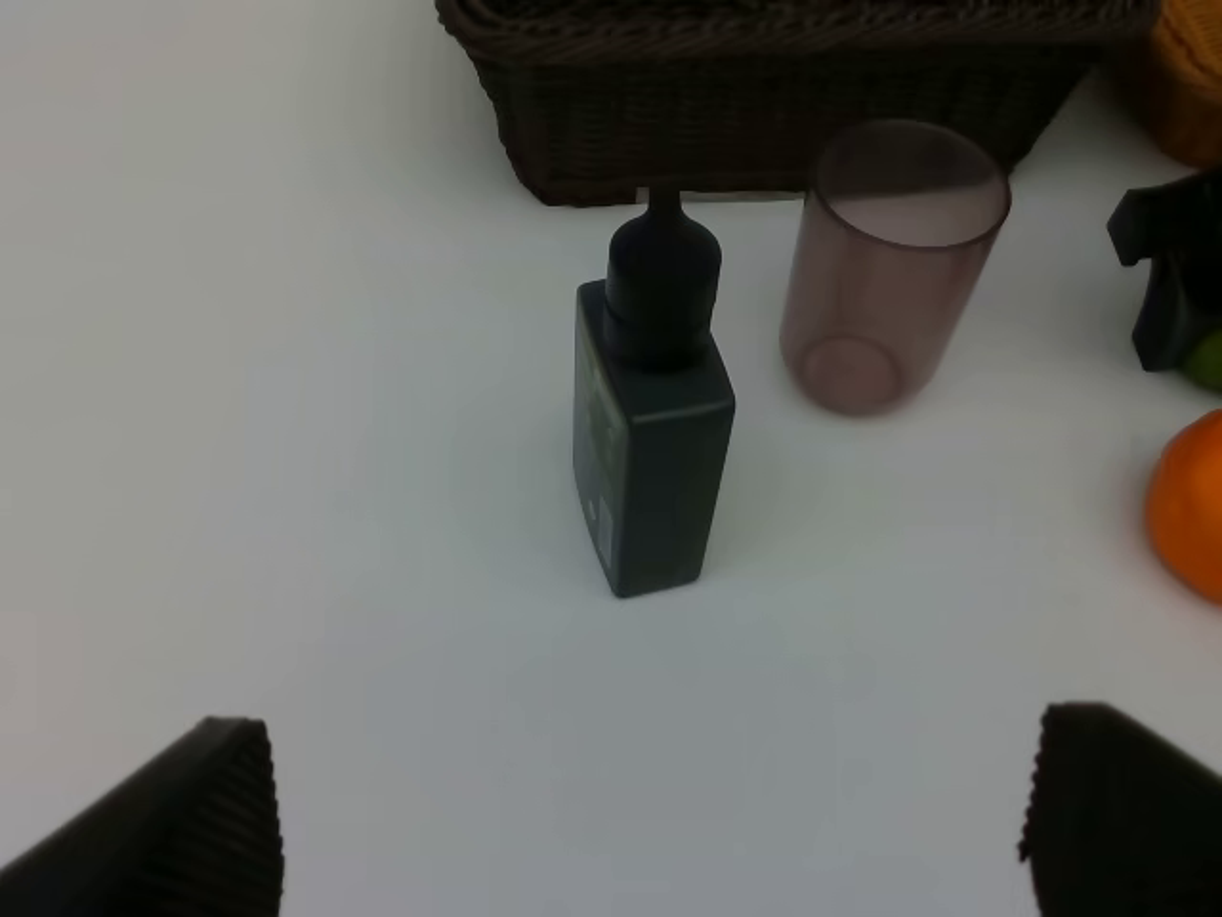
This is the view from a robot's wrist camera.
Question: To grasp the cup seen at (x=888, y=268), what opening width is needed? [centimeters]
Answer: about 6.6 cm

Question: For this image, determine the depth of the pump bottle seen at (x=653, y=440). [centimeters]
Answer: about 33.8 cm

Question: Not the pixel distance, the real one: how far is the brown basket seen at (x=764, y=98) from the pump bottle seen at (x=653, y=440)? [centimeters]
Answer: about 20.5 cm

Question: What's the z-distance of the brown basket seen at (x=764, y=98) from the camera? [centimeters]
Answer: about 47.6 cm

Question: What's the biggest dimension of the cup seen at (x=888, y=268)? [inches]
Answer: about 4.4 in

